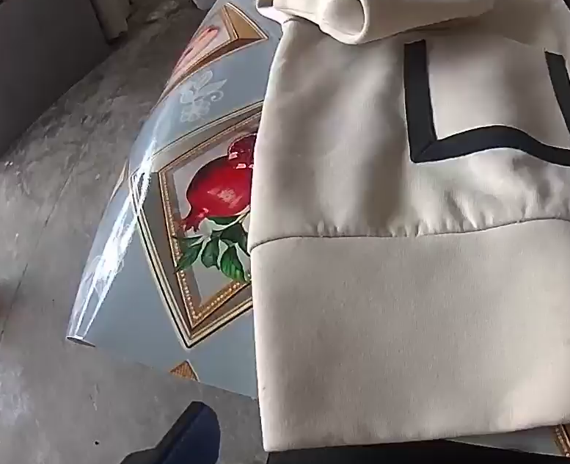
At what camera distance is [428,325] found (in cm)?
17.7

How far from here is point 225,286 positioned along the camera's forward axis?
21.8 centimetres

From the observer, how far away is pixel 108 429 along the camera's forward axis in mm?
695

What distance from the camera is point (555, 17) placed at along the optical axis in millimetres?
303

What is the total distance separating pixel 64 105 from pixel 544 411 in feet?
4.890

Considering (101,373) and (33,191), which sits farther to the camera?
(33,191)

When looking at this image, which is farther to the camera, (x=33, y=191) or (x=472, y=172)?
(x=33, y=191)

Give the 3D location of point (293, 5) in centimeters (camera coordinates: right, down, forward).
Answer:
(-0.3, -17.2, 31.4)

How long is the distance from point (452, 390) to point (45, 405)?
2.757 ft

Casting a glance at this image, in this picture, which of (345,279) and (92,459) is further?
(92,459)

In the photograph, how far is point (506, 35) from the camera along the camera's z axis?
290 mm

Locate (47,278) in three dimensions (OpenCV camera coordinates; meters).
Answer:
(-0.543, 0.085, 0.911)

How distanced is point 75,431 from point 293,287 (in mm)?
723

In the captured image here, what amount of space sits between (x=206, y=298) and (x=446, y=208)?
0.123m

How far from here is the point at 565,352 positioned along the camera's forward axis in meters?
0.146

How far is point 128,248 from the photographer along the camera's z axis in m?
0.248

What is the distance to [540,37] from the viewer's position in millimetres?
285
